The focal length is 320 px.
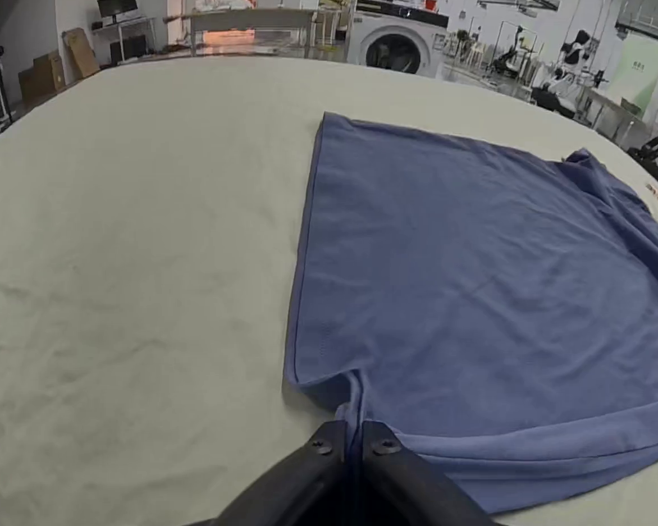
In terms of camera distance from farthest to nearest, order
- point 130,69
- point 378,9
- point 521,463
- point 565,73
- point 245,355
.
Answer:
point 565,73
point 378,9
point 130,69
point 245,355
point 521,463

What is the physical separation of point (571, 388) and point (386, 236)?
18.6cm

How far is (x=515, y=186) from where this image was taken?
1.161 feet

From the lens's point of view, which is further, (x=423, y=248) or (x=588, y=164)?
(x=588, y=164)

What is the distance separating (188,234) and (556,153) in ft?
2.263

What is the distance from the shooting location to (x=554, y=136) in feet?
2.130

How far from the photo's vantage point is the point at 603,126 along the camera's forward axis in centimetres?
395.5

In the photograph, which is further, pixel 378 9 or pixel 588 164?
pixel 378 9

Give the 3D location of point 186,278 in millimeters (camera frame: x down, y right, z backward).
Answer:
(10, -103, -217)

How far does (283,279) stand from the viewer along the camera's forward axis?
0.740 feet

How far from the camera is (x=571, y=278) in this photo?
8.49 inches

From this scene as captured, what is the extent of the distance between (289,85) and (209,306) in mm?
561

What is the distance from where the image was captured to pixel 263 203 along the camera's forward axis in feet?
0.932

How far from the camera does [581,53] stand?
2.878m

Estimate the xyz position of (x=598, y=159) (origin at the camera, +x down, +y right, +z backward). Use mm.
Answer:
(-298, 711, -617)

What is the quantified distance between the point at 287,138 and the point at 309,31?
185.2cm

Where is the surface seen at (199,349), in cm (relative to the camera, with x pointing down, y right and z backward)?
(5.2, -8.1, -18.1)

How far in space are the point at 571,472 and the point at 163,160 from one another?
46.3cm

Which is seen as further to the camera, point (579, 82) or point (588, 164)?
point (579, 82)

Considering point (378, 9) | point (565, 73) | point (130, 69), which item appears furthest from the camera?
point (565, 73)

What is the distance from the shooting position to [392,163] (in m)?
0.351

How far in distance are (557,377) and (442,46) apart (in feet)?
7.037

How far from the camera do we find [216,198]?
28.4 cm
